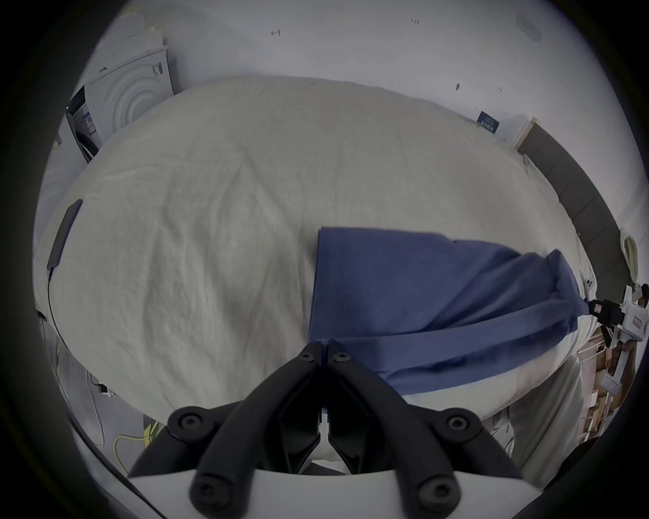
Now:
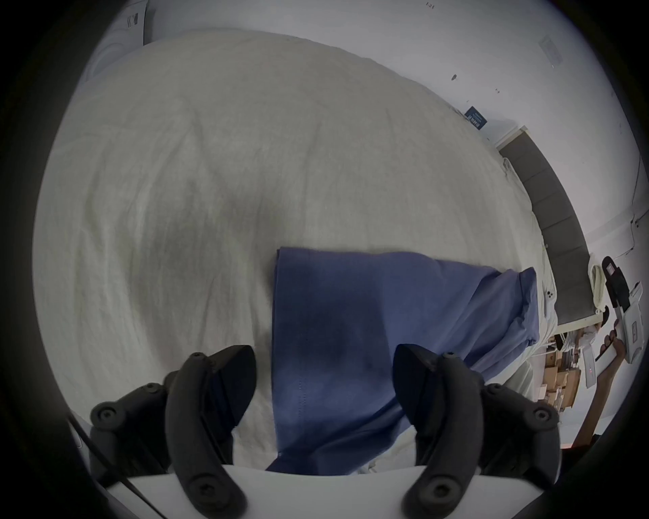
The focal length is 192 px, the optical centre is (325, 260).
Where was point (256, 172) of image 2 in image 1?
[299, 188]
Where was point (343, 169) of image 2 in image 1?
[364, 181]
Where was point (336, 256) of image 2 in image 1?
[363, 239]
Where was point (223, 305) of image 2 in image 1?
[278, 273]
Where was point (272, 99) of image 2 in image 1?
[303, 136]
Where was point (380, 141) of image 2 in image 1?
[393, 157]
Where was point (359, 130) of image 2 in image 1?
[374, 151]
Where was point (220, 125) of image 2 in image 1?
[267, 159]
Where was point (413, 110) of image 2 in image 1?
[422, 127]
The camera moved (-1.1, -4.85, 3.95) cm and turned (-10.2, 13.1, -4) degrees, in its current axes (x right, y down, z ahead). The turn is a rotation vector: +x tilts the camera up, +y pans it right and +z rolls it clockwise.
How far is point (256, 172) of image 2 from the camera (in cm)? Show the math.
In image 1: (299, 188)
Lens distortion: too large to triangulate
Estimated depth ≈ 14.1 cm
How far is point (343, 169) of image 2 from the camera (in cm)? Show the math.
In image 1: (364, 181)
Lens distortion: too large to triangulate
Estimated depth ≈ 17.6 cm
